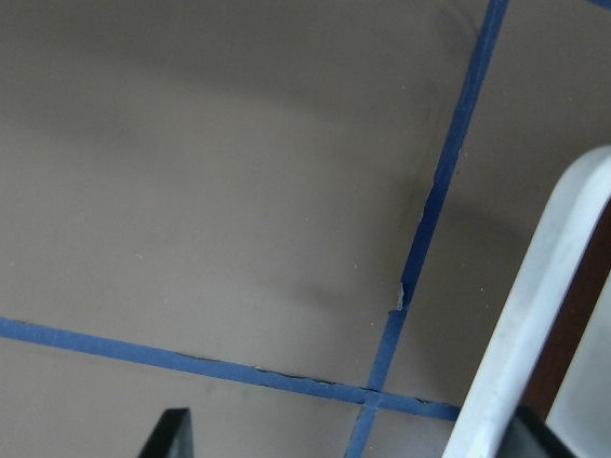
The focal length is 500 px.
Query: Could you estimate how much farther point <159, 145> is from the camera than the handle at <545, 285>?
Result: 9.9 centimetres
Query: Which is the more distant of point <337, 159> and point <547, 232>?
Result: Point <337, 159>
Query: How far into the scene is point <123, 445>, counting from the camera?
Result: 27.6 centimetres
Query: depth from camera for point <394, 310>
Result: 28.1 centimetres
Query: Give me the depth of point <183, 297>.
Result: 26.3 centimetres
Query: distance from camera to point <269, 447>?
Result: 28.9 centimetres
